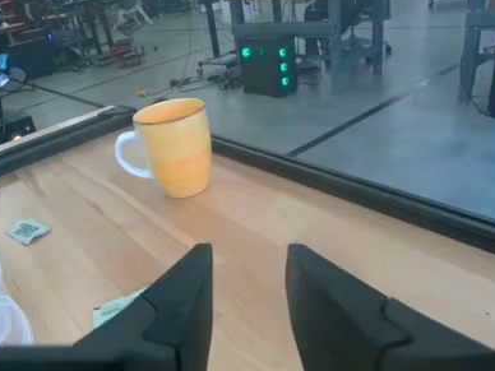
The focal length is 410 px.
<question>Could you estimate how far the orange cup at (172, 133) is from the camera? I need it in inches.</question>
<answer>about 18.3 in</answer>
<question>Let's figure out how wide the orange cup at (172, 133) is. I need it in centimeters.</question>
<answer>about 11.9 cm</answer>
